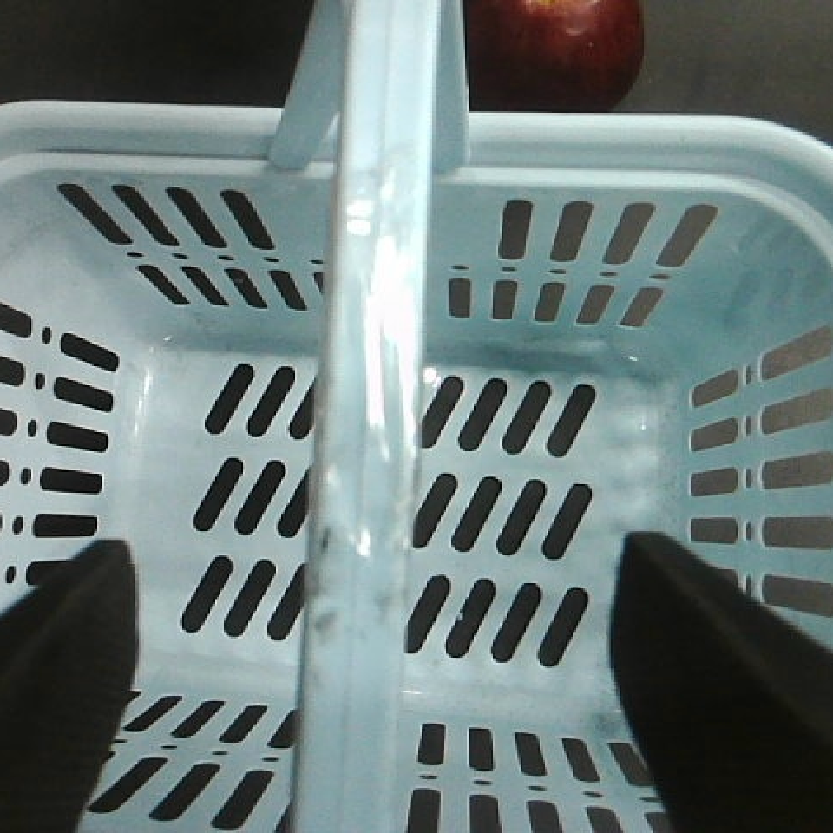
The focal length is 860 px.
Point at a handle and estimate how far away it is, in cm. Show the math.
Position in the image: (370, 373)
Opposite edges: (320, 413), (417, 419)
Size in the image = √((417 − 320)² + (419 − 413)²) = 97 px
Real size ≈ 1.2 cm
Depth = focal length × real size ÷ size in the image = 860 × 1.2 ÷ 97 = 10.6 cm
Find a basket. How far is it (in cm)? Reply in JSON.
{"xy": [670, 313], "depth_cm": 29.5}
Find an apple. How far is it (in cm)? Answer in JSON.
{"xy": [556, 56], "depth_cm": 30.9}
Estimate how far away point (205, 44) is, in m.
0.42
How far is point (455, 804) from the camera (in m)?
0.25
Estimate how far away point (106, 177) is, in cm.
24.6
